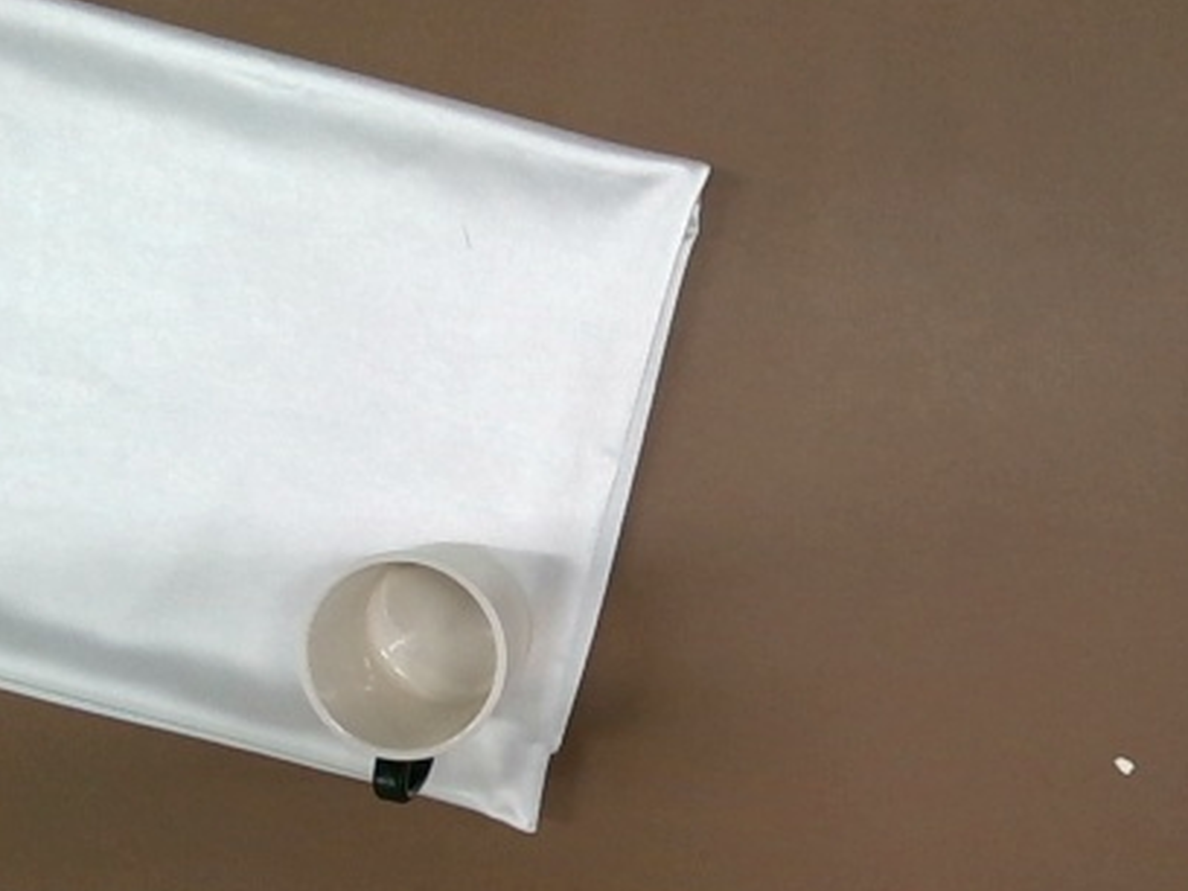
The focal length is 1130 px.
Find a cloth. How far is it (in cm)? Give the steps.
Location: (190, 324)
Edges: (89, 708), (260, 52)
Size in the image = sqrt((260 - 89)^2 + (708 - 52)^2) = 678 px
True size: about 34.9 cm
Distance from the camera = focal length * true size / size in the image = 1130 * 34.9 / 678 = 58.2 cm
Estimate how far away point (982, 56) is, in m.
0.567
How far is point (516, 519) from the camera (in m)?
0.583
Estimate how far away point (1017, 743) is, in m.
0.603
